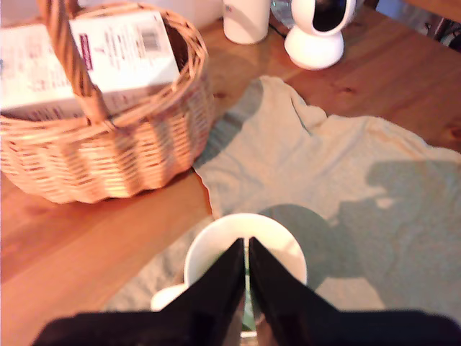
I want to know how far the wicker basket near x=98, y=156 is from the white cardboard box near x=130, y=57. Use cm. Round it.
The distance is about 9 cm.
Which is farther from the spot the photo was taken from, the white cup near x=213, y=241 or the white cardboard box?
That would be the white cardboard box.
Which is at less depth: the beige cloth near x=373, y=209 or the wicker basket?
It's the wicker basket.
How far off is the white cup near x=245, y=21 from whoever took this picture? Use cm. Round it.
Its depth is about 48 cm.
